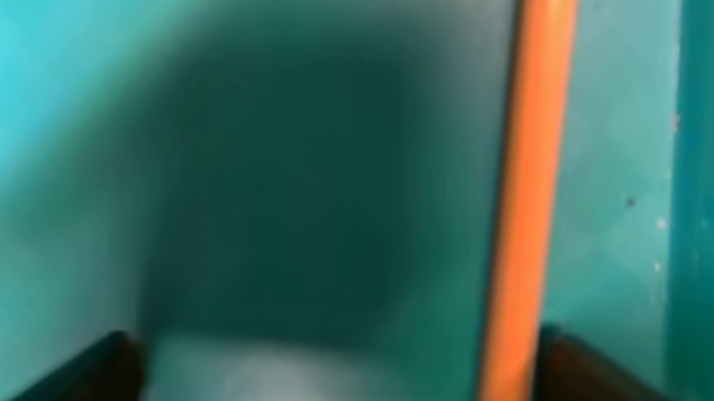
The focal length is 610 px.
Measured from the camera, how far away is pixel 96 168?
0.321 ft

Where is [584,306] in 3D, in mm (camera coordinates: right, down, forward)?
(36, 17, 99)

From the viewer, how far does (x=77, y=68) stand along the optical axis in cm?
9.4

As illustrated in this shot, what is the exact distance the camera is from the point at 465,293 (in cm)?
10.0

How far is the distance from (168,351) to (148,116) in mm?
40

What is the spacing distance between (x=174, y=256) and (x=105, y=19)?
1.57 inches

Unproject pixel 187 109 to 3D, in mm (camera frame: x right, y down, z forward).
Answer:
(-27, -15, 95)

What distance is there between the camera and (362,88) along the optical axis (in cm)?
9.4

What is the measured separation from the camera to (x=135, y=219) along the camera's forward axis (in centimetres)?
9.9

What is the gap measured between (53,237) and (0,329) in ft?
0.064

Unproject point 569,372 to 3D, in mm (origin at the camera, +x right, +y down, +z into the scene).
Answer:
(29, 24, 87)

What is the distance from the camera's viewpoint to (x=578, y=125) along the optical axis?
0.094 m

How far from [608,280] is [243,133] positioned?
2.47 inches

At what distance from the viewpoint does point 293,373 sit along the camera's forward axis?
0.104m

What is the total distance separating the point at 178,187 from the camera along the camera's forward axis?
0.321ft

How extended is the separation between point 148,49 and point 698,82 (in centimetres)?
8.4

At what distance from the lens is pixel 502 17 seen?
0.091 metres

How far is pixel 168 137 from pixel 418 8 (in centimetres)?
4.5
